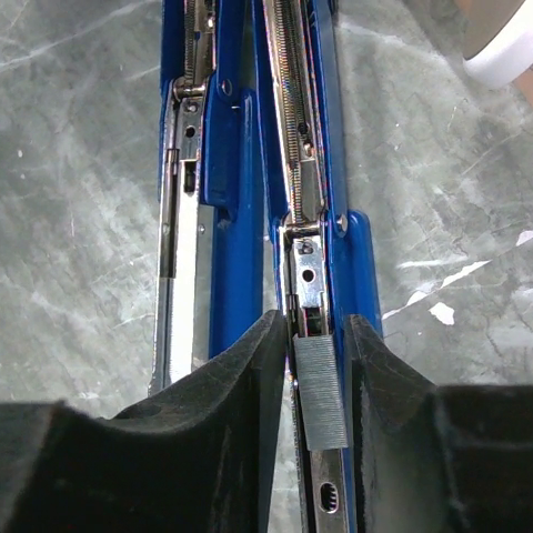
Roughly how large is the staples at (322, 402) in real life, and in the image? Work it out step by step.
Real size ≈ 3.2 cm
Edges: (313, 336), (329, 448)
Apparent size = √((329 - 313)² + (448 - 336)²) = 113 px
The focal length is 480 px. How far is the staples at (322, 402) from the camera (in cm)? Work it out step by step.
Distance = focal length · real size / apparent size = 480 · 3.2 / 113 = 13.6 cm
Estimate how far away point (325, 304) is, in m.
0.148
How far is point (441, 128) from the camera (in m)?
0.167
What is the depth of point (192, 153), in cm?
16.8
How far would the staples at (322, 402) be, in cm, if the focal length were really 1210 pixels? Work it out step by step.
Distance = focal length · real size / apparent size = 1210 · 3.2 / 113 = 34.3 cm
